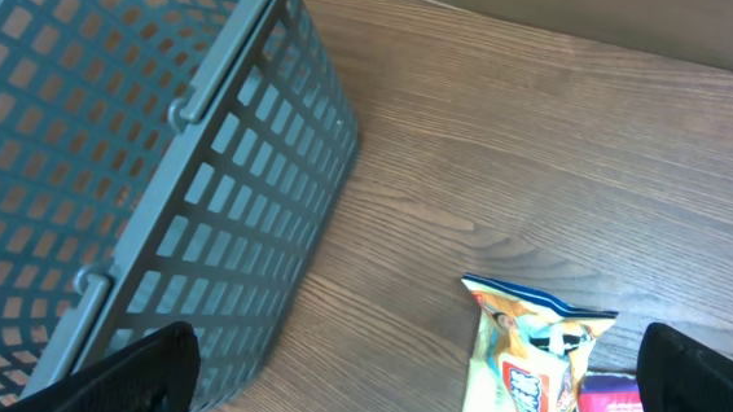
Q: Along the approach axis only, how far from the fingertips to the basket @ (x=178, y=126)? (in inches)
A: About 5.8 in
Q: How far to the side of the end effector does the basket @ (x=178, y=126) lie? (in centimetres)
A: 12.4 cm to the left
